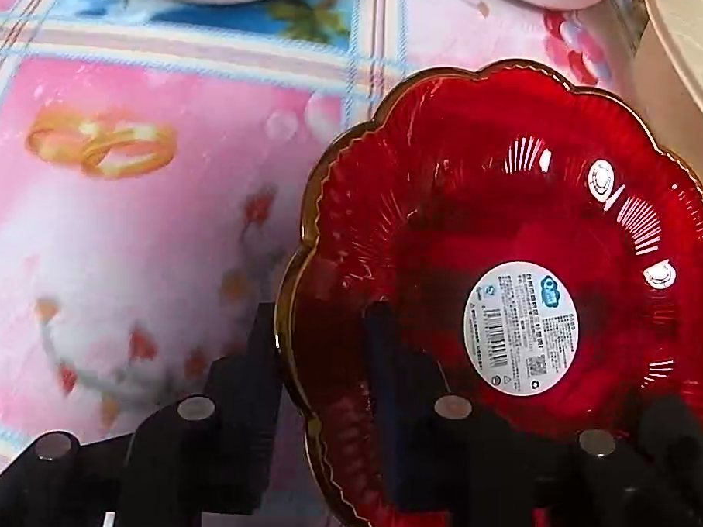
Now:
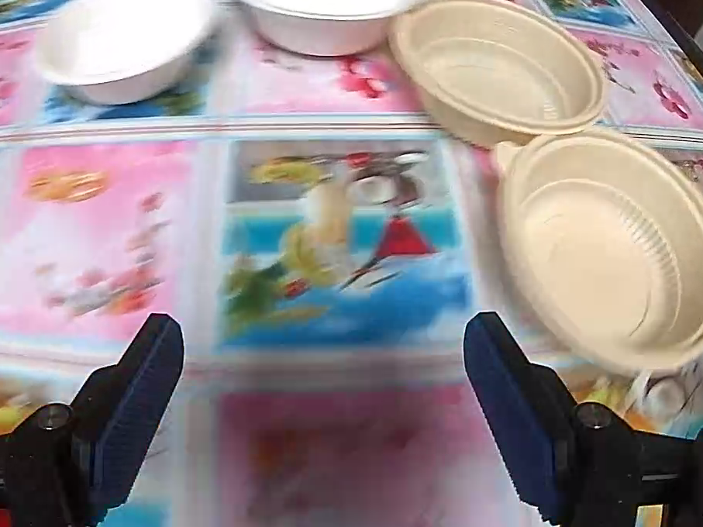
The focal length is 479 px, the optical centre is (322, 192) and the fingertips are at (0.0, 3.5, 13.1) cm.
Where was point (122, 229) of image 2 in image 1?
[196, 253]
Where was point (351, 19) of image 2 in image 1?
out of view
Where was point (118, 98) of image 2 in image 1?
out of view
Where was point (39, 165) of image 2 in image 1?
[48, 92]
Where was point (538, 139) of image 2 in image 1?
out of view
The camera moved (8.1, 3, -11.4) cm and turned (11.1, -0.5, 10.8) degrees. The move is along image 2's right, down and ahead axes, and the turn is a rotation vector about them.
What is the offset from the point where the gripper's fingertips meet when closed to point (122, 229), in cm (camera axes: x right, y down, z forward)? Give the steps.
Match in image 1: (196, 253)
Lens distortion: small
Without the rotation = (196, 253) rotated by (-11.1, 0.5, -10.8) degrees = (218, 374)
Shift in y = 374 − 229 = 145 px
Pixels from centre = 374 − 192 = 182 px
Depth = (focal length × move down − pixels from centre × move ahead) / shift = (479 × 3 − 182 × (-11.4)) / 145 = (1437 − (-2074.8)) / 145 = 3511.8 / 145 = 24.2 cm
Right of the camera ≈ -10.8 cm
Down from the camera ≈ 1.9 cm
From the fingertips = (right, down, depth) − fingertips = (-10.8, 1.9, 24.2) − (0.0, 3.5, 13.1) = (-10.8, -1.6, 11.1) cm
Between the fingers? no
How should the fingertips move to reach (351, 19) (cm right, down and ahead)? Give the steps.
Match in image 1: out of view, so can't triangulate
Estimated depth ≈ 27.7 cm
Right of the camera ≈ 1.8 cm
Down from the camera ≈ -10.5 cm
From the fingertips = (right, down, depth) − fingertips = (1.8, -10.5, 27.7) − (0.0, 3.5, 13.1) = (1.8, -14.0, 14.6) cm
Between the fingers? no
